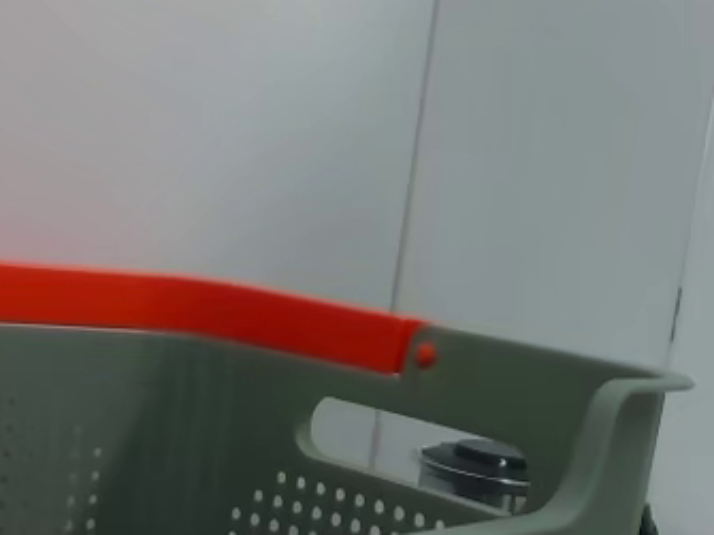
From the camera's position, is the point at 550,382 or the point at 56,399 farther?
the point at 56,399

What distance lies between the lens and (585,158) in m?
0.83

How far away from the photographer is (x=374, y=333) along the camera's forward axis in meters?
0.51

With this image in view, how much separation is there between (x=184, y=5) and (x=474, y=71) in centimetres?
21.3

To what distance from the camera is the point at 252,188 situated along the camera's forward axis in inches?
24.00

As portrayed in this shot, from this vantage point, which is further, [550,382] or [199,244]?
[199,244]

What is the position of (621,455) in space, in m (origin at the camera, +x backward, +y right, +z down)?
(-0.363, 0.075, 0.053)

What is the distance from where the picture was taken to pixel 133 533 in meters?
0.54

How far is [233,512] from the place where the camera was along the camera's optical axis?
53.4cm

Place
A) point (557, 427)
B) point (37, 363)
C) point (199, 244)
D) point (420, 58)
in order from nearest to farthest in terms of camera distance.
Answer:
point (557, 427) < point (37, 363) < point (199, 244) < point (420, 58)

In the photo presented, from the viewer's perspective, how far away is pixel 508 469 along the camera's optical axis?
622 millimetres

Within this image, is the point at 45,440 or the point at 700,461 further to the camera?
the point at 700,461

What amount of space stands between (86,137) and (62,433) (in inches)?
4.76

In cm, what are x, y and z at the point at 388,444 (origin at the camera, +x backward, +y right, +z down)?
(-70.7, 1.8, 9.7)

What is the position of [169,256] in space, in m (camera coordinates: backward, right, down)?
(-0.577, -0.083, -0.005)

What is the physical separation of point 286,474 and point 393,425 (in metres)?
0.19

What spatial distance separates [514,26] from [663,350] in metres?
0.33

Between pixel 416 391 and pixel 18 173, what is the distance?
17.7cm

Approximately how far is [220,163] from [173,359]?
0.10 metres

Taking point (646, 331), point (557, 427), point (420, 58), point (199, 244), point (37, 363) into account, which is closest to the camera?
point (557, 427)

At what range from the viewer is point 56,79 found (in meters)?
0.52

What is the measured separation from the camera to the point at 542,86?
780mm

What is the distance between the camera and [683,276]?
3.213 ft
